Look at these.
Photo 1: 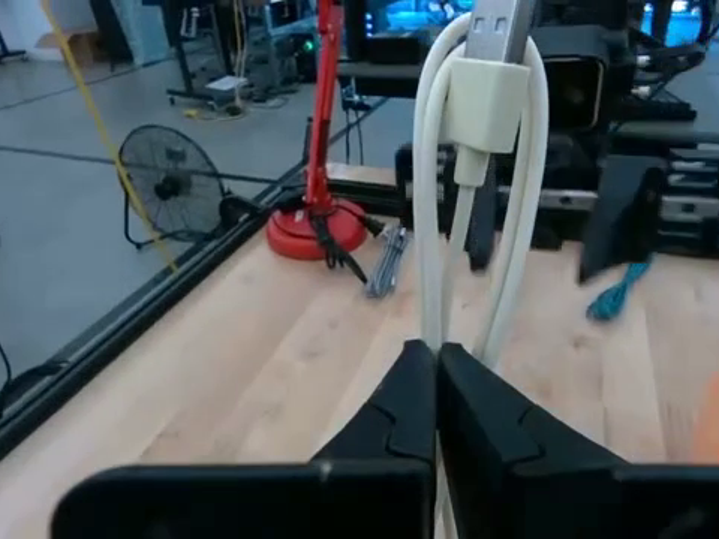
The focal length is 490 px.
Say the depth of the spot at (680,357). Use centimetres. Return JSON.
{"value_cm": 47.9}
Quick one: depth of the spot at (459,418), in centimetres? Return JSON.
{"value_cm": 8.0}
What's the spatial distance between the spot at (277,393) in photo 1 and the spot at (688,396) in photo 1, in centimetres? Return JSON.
{"value_cm": 39.1}
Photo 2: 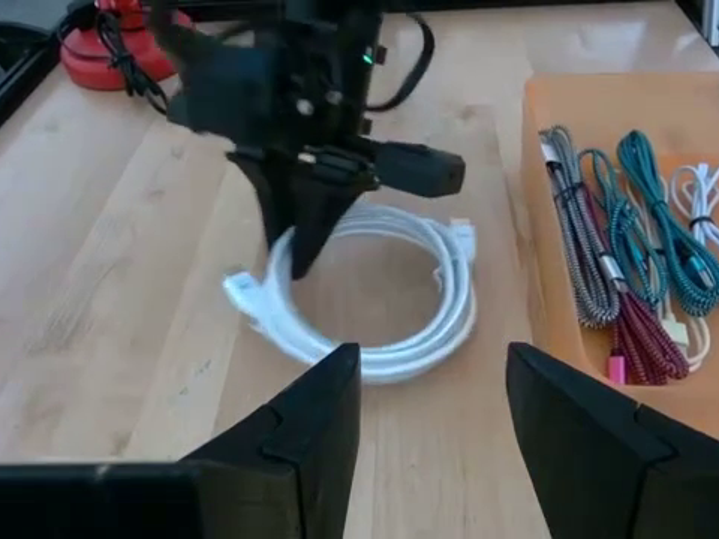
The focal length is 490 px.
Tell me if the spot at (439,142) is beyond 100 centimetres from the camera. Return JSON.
{"value": false}
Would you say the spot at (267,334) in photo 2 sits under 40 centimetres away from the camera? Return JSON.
{"value": true}
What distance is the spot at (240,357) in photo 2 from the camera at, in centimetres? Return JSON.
{"value_cm": 30.8}
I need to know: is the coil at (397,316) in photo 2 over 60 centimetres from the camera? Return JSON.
{"value": false}
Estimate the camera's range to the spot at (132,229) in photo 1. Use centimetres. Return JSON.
{"value_cm": 268.7}
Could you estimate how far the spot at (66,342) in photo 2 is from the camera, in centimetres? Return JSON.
{"value_cm": 32.9}
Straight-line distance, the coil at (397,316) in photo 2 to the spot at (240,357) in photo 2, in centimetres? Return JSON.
{"value_cm": 10.3}
